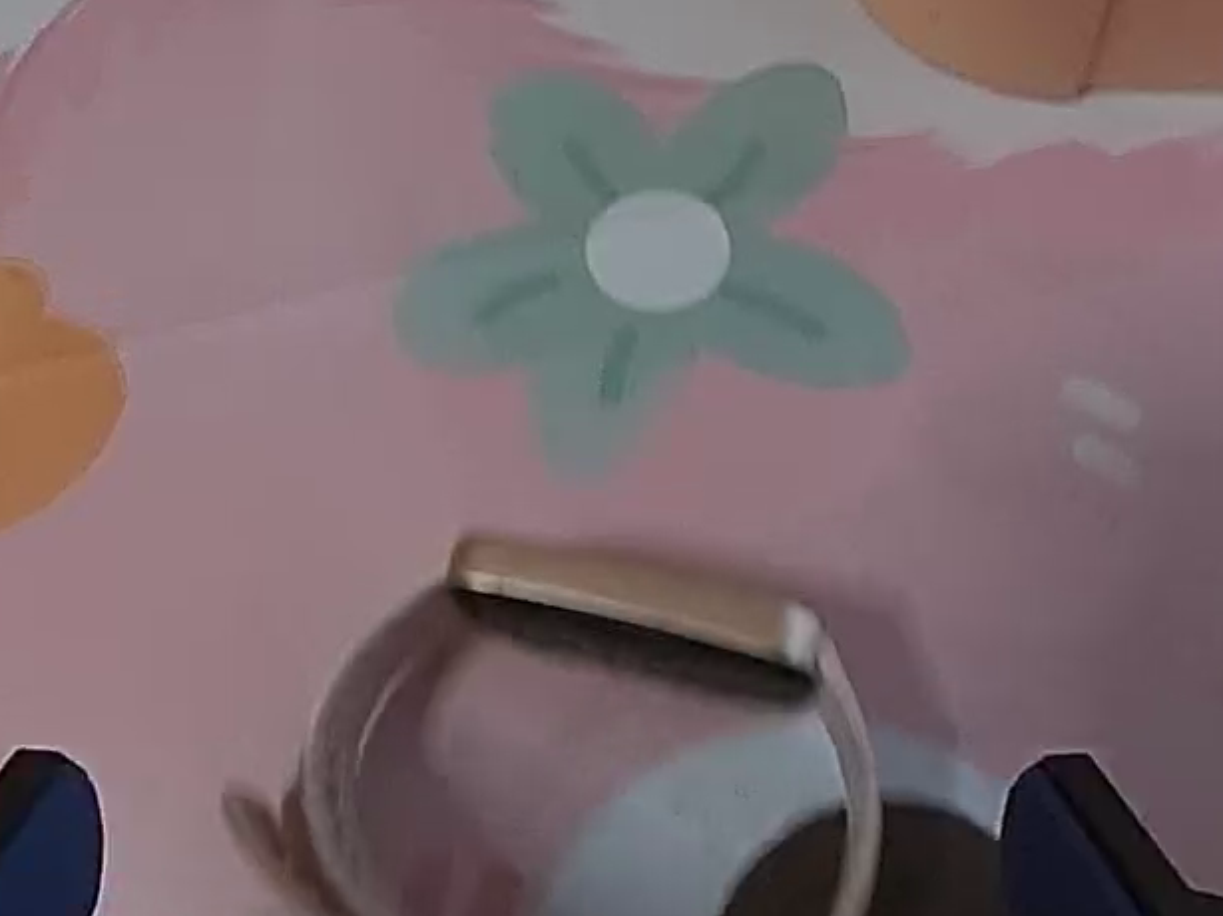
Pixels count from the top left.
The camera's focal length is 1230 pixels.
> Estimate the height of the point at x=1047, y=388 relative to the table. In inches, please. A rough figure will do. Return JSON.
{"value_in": 0}
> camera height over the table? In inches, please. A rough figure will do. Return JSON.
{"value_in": 6}
